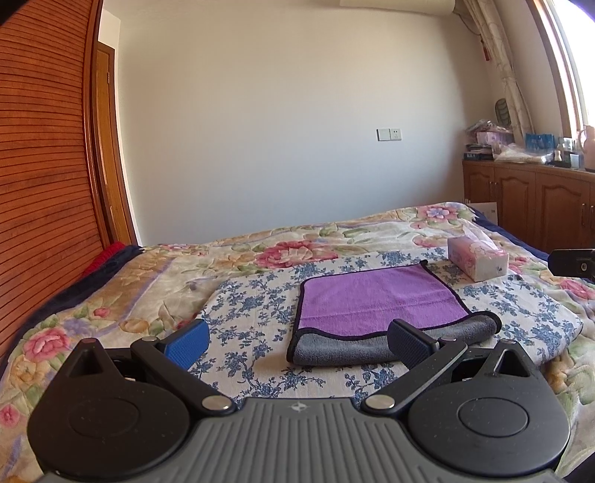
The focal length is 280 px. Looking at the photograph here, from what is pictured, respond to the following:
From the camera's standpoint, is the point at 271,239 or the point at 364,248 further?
the point at 271,239

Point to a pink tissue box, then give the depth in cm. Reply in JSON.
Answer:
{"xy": [477, 262], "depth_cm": 47.0}

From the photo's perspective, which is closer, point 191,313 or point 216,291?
point 191,313

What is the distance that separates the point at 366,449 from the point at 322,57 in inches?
79.76

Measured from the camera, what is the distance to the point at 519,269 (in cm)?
53.5

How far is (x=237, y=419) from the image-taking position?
5.4 centimetres

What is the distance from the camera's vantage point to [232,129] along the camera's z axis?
1.67 meters

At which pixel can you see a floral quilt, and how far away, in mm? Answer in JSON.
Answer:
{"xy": [111, 297], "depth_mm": 617}

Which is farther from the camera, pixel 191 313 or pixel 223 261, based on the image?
pixel 223 261

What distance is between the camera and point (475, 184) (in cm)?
162.7

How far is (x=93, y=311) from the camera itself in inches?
21.17

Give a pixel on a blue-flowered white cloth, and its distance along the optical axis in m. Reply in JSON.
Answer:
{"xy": [253, 308], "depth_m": 0.531}

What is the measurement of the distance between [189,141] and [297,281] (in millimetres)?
1546

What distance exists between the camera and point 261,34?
1441 mm

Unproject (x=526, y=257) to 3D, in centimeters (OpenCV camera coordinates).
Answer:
(64.0, -0.1, 59.3)

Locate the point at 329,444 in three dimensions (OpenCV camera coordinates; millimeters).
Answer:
(6, 38, 47)

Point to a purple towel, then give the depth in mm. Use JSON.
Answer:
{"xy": [375, 297], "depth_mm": 491}

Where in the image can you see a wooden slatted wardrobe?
(41,167)

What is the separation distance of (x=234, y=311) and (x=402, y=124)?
1742 millimetres

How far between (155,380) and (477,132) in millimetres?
2176

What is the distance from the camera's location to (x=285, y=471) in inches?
1.56

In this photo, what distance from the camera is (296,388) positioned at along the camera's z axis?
0.31 meters
